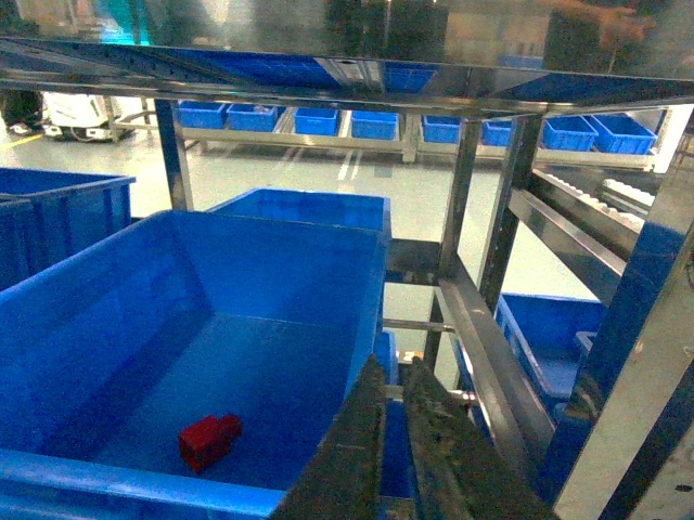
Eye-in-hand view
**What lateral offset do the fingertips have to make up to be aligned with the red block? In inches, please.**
Left: 5.9in.

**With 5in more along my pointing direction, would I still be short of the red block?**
Yes.

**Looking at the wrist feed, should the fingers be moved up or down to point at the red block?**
Down.

